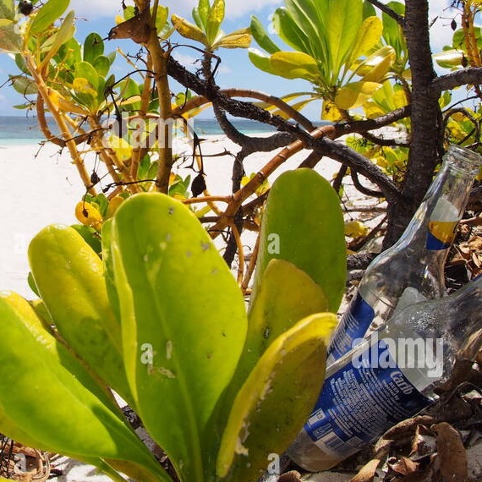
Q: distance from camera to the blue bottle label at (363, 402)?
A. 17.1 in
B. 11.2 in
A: A
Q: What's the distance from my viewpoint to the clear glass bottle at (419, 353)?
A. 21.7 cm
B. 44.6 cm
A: B
